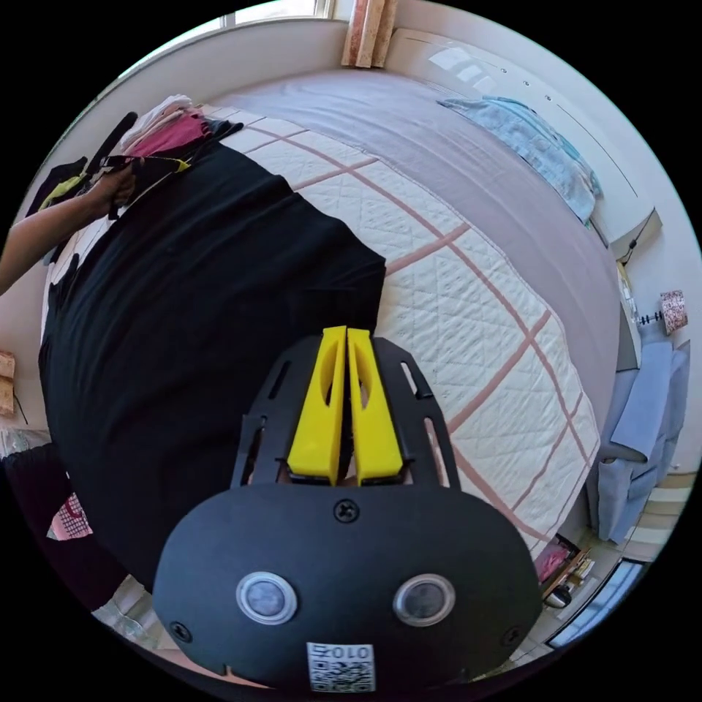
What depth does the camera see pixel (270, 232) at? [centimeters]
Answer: 18.4 cm
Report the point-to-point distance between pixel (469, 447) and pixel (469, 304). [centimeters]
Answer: 15.2 cm
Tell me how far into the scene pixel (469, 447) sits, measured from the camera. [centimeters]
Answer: 17.8 cm
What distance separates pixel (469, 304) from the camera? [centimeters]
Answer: 20.2 cm
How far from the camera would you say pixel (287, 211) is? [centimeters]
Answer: 19.0 cm
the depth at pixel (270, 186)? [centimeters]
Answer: 18.6 cm
